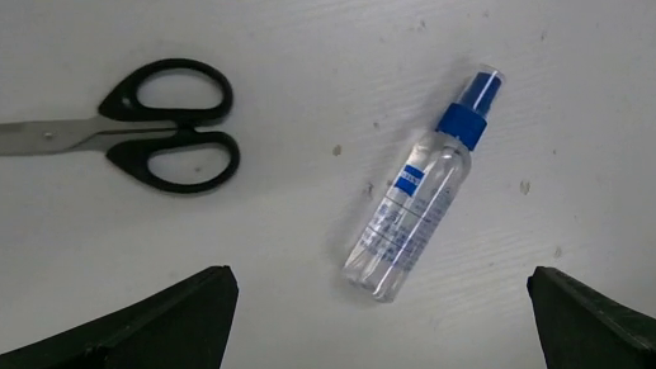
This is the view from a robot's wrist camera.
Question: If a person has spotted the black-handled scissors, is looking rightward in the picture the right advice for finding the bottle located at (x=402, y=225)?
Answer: Yes

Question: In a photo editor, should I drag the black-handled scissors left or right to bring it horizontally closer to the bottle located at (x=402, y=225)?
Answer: Right

